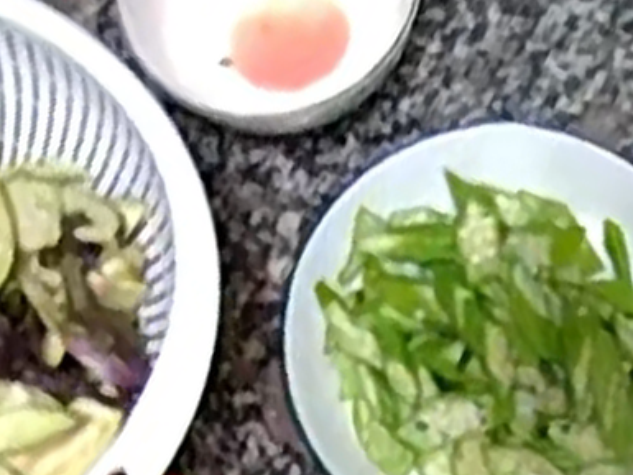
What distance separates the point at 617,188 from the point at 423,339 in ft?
0.342

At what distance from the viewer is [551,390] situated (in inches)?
19.49

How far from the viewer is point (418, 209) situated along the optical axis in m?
0.531

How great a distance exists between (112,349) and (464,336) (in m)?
0.134

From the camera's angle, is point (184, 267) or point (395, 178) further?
point (395, 178)

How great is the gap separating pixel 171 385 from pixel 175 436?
0.018 m

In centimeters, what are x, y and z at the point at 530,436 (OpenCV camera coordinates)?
(8.3, 7.7, 48.7)

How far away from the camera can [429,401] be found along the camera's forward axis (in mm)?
493

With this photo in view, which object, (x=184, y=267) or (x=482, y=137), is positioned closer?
(x=184, y=267)

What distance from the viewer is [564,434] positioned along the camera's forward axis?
0.492 meters

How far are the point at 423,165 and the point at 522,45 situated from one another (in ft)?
0.270

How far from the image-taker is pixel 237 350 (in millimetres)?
547

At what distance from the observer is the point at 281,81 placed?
1.882ft

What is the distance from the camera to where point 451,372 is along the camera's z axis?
487 millimetres

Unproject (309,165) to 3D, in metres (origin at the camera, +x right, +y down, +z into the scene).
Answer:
(-0.003, -0.032, 0.568)

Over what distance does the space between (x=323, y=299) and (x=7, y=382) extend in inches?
4.86

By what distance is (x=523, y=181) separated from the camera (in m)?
0.534

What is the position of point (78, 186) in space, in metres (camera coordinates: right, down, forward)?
(-0.099, -0.021, 0.543)

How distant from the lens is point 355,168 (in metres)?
0.567

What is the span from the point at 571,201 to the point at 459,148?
53 mm
